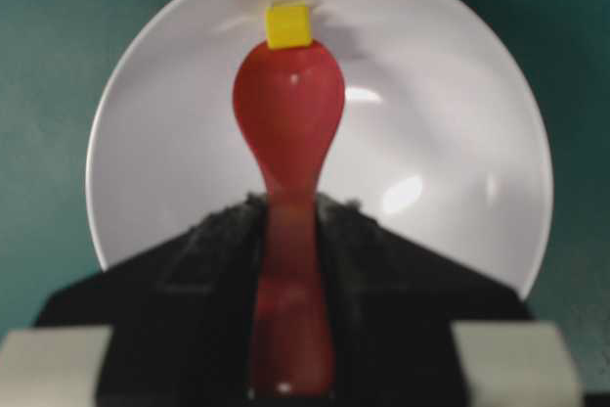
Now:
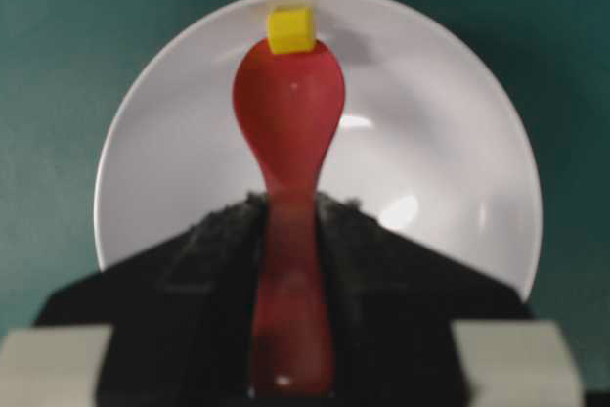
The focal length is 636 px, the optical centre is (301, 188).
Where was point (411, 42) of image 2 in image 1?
[417, 11]
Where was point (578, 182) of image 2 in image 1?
[585, 153]
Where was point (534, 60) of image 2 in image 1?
[544, 24]
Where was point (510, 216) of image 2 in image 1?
[518, 197]
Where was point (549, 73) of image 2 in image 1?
[560, 39]
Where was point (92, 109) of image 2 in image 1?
[80, 73]
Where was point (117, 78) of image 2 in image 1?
[106, 41]
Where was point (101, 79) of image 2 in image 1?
[88, 42]
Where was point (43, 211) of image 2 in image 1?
[34, 180]
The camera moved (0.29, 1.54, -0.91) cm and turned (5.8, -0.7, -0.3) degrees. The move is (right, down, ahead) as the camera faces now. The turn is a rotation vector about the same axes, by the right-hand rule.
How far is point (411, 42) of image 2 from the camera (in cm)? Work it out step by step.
Same point in image 1: (417, 11)
Lens distortion: small
With the camera's turn undone = (417, 11) rotated by (-5.8, 0.7, 0.3) degrees = (423, 79)
Parallax in y = 79 - 42 = 37 px
Pixels from centre = 79 - 188 = -109 px
Depth = (focal length · move down - pixels from centre · move ahead) / parallax = (636 · 1.54 - (-109) · (-0.91)) / 37 = (979.44 - 99.19) / 37 = 880.25 / 37 = 23.8 cm
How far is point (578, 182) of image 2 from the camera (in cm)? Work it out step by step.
Same point in image 1: (585, 153)
Lens distortion: small
With the camera's turn undone = (585, 153) rotated by (-5.8, 0.7, 0.3) degrees = (594, 219)
Parallax in y = 219 - 182 = 37 px
Pixels from centre = 219 - 188 = 31 px
Depth = (focal length · move down - pixels from centre · move ahead) / parallax = (636 · 1.54 - 31 · (-0.91)) / 37 = (979.44 - (-28.21)) / 37 = 1007.65 / 37 = 27.2 cm
